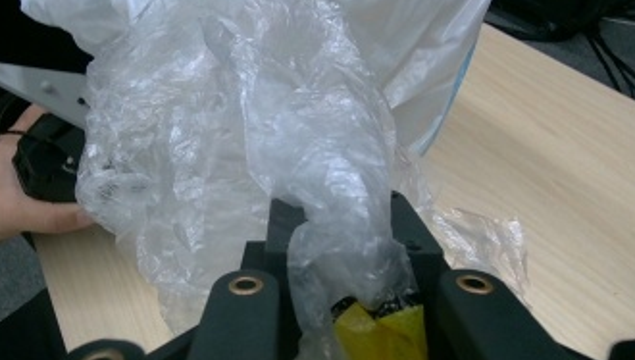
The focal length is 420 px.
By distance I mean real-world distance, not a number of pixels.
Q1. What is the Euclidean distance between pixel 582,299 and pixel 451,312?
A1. ~12.8 inches

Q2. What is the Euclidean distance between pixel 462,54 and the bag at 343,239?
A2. ~7.5 inches

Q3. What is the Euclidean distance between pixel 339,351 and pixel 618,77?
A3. ~71.2 inches

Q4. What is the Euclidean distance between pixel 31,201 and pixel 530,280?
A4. ~14.8 inches

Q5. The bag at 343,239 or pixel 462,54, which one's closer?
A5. The bag at 343,239 is the nearer one.

